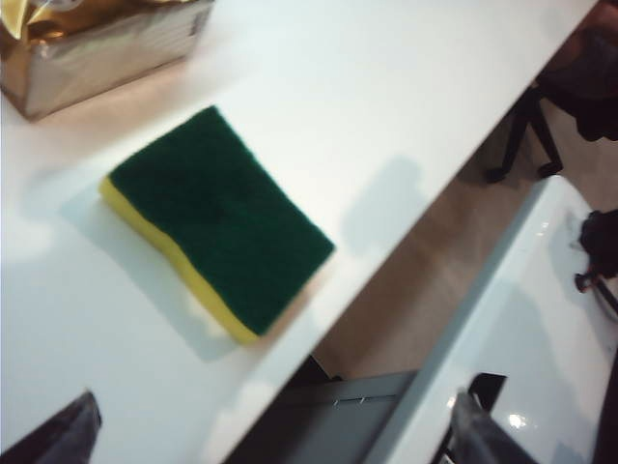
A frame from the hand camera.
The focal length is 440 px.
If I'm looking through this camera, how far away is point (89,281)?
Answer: 7.9 inches.
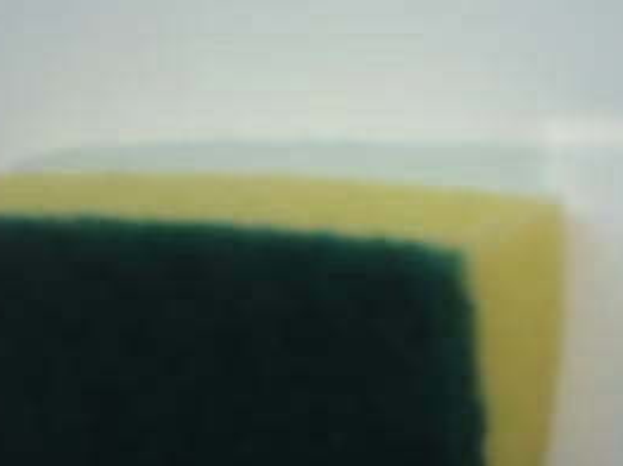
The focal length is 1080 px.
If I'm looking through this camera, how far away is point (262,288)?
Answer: 3.3 inches.
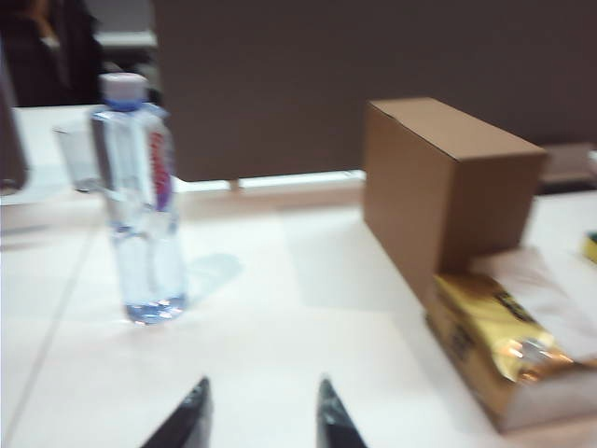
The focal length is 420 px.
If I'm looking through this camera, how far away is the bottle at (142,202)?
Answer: 14.5 inches.
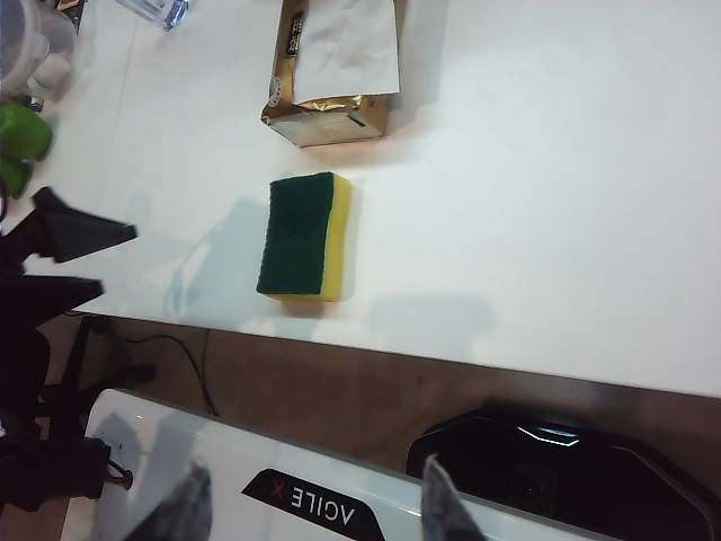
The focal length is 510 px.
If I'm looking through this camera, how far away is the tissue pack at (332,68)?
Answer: 15.8 inches.
